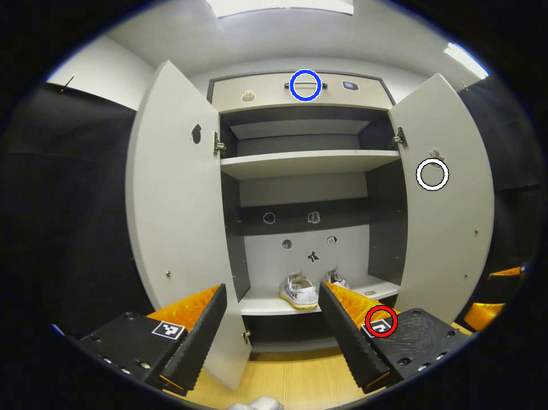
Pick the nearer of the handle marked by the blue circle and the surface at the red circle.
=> The surface at the red circle.
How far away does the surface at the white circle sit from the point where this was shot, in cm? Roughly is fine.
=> 27 centimetres.
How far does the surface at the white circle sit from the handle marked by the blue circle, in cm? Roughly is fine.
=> 39 centimetres.
